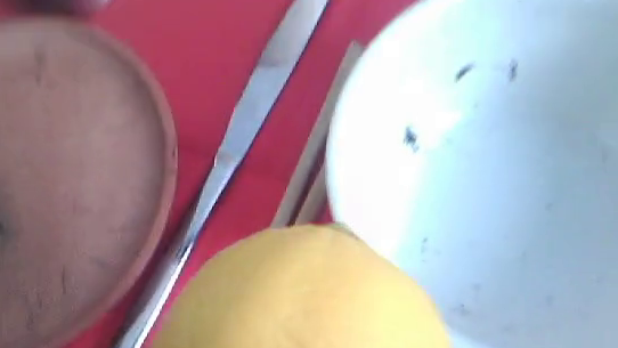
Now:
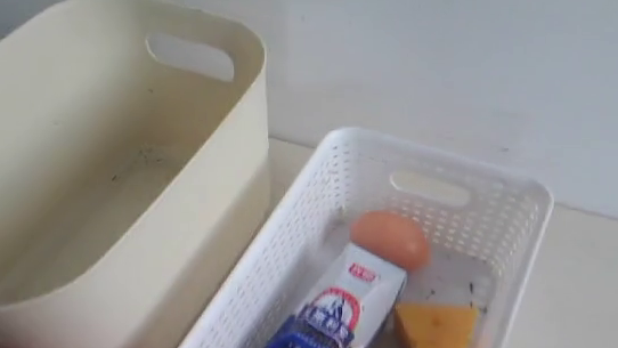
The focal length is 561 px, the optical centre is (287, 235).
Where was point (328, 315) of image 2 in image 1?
out of view
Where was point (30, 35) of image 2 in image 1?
out of view
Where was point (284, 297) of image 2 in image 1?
out of view
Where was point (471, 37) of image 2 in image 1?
out of view
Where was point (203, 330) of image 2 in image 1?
out of view
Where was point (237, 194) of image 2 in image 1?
out of view
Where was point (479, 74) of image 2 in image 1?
out of view
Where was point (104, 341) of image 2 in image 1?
out of view
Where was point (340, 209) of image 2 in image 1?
out of view
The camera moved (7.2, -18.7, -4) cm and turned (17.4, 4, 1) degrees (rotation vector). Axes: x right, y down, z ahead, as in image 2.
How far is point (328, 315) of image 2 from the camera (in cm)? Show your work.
Same point in image 1: out of view, so can't triangulate
Depth ≈ 33.5 cm
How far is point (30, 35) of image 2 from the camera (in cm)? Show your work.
Same point in image 1: out of view, so can't triangulate
Depth ≈ 39.6 cm
